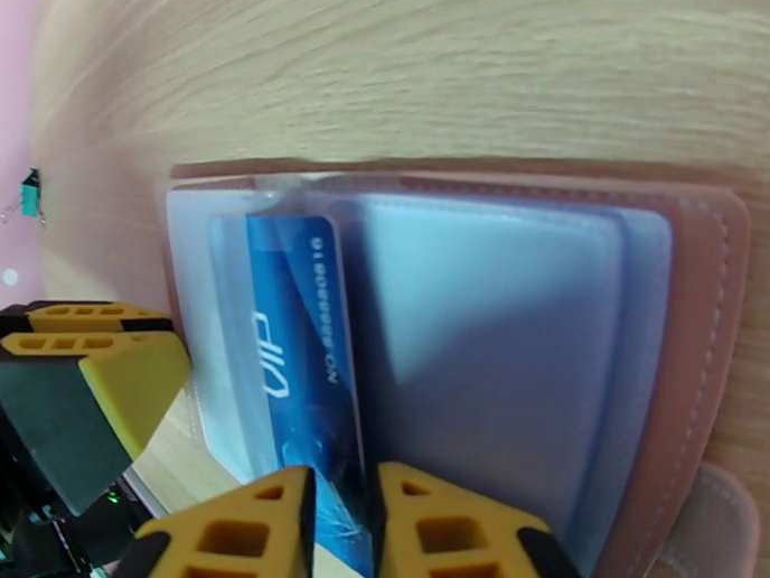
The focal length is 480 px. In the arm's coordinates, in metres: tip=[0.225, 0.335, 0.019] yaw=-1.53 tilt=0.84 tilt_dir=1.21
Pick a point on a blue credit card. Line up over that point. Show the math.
Blue credit card: at (306, 345)
Spot straight below the gripper: (351, 480)
Error right in the image: about -0.011 m
Error up in the image: about 0.029 m
Image right, in the arm's axes = (cos(yaw), sin(yaw)) = (cos(-1.53), sin(-1.53)) = (0.041, -0.999)
Image up, in the arm's axes = (-sin(yaw), cos(yaw)) = (0.999, 0.041)
Move = error right * image right + error up * image up = -0.011 * (0.041, -0.999) + 0.029 * (0.999, 0.041) = (0.029, 0.012) m
Goal = tip + move = (0.225, 0.335) + (0.029, 0.012) = (0.254, 0.347) m
Distance to move = sqrt(0.029^2 + 0.012^2) = 0.031 m
Lined up before moving (within 0.02 m)? 0.031 >= 0.02, so no
